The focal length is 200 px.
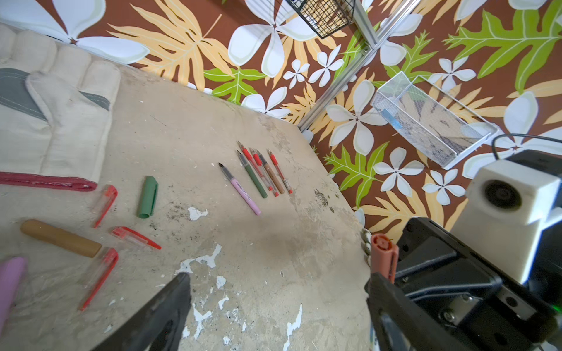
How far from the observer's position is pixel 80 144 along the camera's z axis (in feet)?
0.780

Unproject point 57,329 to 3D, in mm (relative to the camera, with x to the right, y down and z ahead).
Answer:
(-179, 117, 158)

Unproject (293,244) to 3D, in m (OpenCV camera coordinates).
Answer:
(0.027, 0.132, 0.394)

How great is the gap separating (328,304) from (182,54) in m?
0.588

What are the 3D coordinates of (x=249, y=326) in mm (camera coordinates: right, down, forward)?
(-38, 183, 252)

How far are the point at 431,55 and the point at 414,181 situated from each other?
0.370 m

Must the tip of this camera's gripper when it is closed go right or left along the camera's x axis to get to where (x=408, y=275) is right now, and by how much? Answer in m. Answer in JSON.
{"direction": "right", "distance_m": 0.096}

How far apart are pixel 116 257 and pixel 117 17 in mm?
408

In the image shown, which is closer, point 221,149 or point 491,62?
point 221,149

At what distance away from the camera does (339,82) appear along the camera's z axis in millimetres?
784

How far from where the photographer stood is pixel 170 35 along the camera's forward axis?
1.386 ft

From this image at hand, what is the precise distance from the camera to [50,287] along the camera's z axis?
16.8 centimetres

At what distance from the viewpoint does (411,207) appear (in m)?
0.632

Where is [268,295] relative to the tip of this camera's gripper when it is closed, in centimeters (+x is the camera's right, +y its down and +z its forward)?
(-1.7, 11.9, 19.7)

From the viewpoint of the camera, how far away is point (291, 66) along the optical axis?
63.5cm

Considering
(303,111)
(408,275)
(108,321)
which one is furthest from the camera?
(303,111)

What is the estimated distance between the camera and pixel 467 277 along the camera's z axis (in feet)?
0.457

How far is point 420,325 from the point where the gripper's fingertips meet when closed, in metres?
0.056

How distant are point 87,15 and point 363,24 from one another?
26.24 inches

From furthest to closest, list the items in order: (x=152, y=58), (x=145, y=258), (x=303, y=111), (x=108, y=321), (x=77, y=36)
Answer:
(x=303, y=111) > (x=152, y=58) > (x=77, y=36) > (x=145, y=258) > (x=108, y=321)

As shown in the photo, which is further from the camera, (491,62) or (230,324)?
(491,62)

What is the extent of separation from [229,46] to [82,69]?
0.989 feet

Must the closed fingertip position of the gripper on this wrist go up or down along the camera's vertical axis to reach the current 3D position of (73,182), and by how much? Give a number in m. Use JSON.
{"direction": "up", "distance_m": 0.042}

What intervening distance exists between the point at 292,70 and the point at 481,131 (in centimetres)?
55.6

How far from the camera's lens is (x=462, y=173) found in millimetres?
552

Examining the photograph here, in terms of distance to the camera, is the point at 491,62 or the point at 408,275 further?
the point at 491,62

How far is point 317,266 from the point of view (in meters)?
0.399
